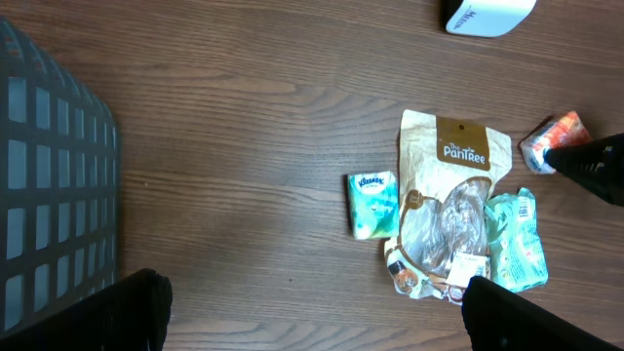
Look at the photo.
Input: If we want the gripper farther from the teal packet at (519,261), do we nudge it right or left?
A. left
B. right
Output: A
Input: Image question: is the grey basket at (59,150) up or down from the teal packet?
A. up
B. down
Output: A
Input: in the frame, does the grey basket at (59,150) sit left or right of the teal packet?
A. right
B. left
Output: B
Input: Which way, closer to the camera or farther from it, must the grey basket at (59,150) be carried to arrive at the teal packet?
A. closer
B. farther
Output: B
